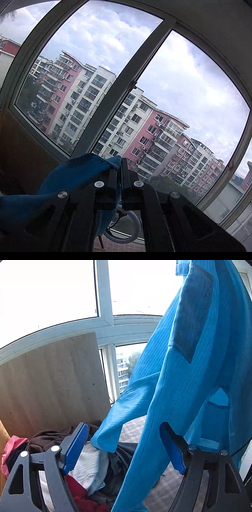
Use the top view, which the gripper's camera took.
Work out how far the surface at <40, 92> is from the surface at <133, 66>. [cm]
53.5cm
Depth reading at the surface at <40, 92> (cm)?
54.6cm
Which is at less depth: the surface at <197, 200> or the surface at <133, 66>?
the surface at <133, 66>
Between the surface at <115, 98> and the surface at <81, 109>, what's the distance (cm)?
18.7cm
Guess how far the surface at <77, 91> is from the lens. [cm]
54.3cm
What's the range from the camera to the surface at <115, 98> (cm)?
49.5cm
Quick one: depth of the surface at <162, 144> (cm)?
56.0cm
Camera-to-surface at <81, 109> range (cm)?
55.3cm
